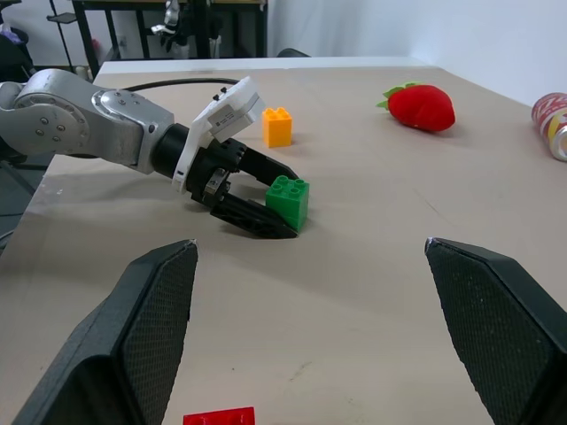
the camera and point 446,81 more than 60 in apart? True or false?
False.
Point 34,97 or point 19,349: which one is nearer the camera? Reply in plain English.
Point 19,349 is closest.
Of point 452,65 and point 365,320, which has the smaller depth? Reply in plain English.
Point 365,320 sits closer.
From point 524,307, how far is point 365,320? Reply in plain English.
Roughly 6.8 in in a straight line.
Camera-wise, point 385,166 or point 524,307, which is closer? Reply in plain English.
It looks like point 524,307 is nearer.
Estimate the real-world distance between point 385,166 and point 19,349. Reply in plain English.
It's about 14.6 in.
